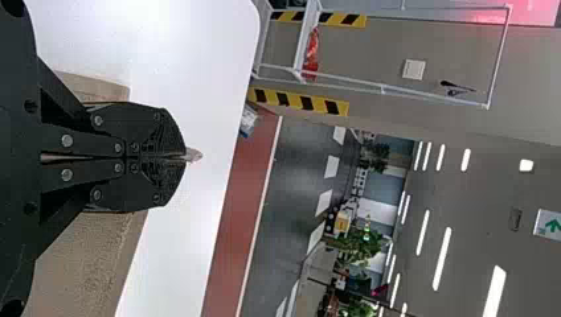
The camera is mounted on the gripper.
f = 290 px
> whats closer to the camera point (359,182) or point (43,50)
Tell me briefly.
Point (43,50).
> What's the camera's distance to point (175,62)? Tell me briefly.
It's 39 centimetres away.
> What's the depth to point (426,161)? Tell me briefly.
I'd say 974 centimetres.
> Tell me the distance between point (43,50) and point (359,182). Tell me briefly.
That's roughly 1454 centimetres.
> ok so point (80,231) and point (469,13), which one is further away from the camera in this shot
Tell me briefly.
Probably point (469,13).
